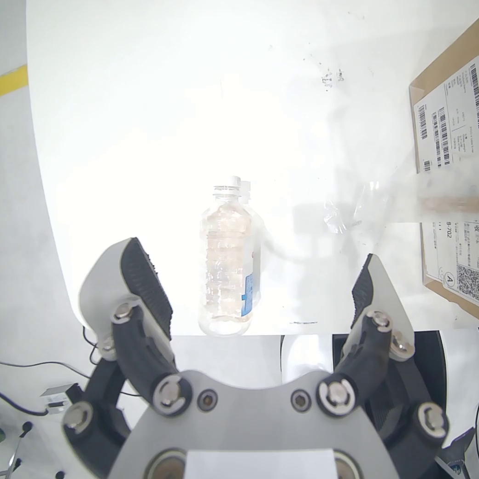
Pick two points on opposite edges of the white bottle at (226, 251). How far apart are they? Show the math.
Actual span ≈ 17.8 cm
Edges: (225, 335), (228, 178)
Span in pixels = √((228 - 225)² + (335 - 178)²) = 157 px
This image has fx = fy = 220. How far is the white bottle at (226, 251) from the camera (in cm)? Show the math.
Distance = focal length · actual span / span in pixels = 220 · 17.8 / 157 = 24.9 cm
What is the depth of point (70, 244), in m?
0.322
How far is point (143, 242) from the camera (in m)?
0.308
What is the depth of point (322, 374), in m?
0.062
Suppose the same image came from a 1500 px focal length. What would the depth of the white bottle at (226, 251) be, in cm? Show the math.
Distance = focal length · actual span / span in pixels = 1500 · 17.8 / 157 = 170.1 cm
